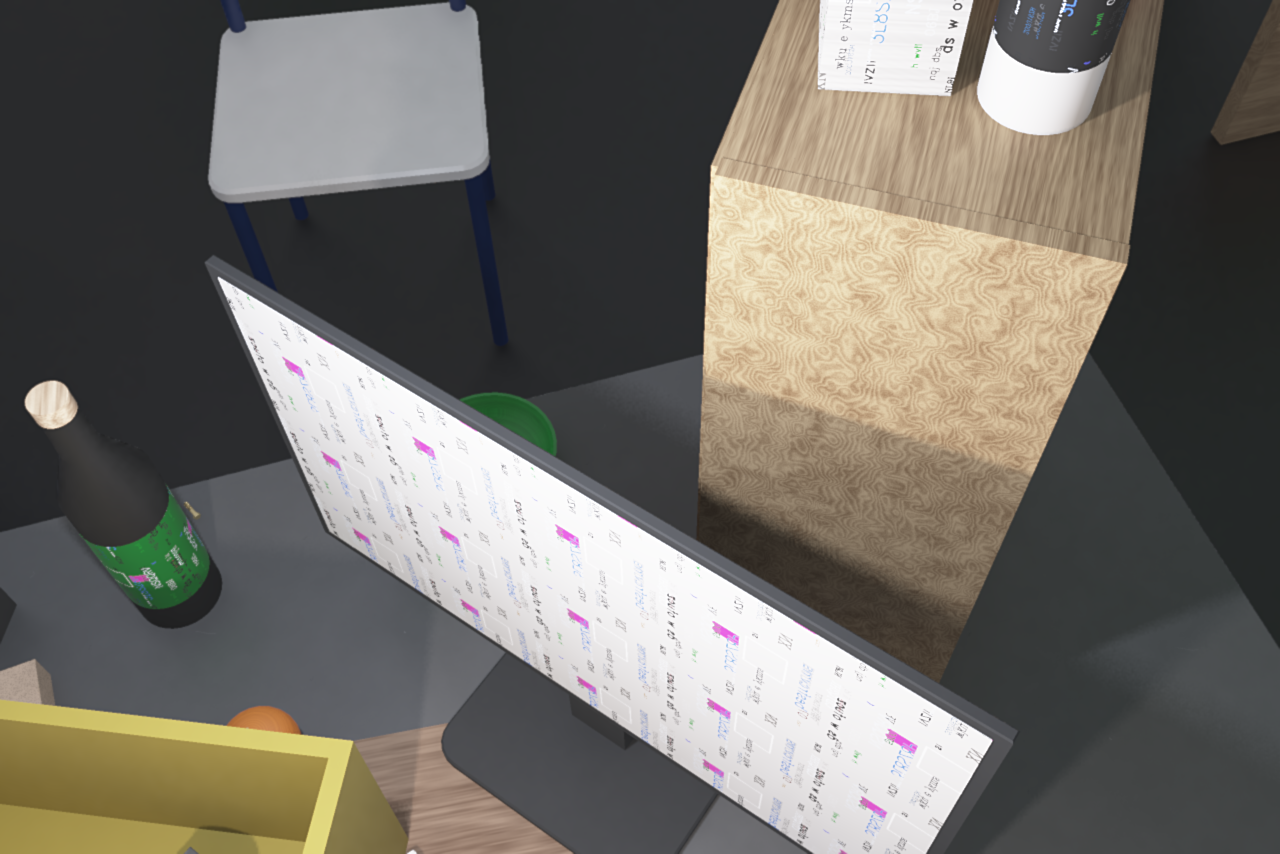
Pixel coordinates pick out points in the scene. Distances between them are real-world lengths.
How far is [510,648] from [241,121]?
1355 mm

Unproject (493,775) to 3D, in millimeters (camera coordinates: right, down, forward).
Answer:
(-121, 287, 1037)

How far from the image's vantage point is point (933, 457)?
2.543 feet

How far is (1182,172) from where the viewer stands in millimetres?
2584

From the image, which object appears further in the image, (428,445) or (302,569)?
(302,569)

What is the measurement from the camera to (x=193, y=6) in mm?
2944

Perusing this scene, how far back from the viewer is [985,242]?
0.620 meters

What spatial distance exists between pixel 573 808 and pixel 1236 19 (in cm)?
261.8

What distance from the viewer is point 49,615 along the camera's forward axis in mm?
1138

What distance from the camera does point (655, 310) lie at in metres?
2.400

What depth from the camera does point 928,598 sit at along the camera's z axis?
2.999 ft

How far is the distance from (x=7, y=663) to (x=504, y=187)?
1661mm

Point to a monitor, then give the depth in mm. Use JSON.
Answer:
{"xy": [610, 627], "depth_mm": 830}

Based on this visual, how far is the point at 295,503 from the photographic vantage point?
3.941 ft

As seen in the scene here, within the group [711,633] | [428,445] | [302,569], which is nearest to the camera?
[711,633]

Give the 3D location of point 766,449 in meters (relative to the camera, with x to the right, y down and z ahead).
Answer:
(0.083, 0.015, 0.826)

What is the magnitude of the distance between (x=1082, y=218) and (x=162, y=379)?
2.030 meters
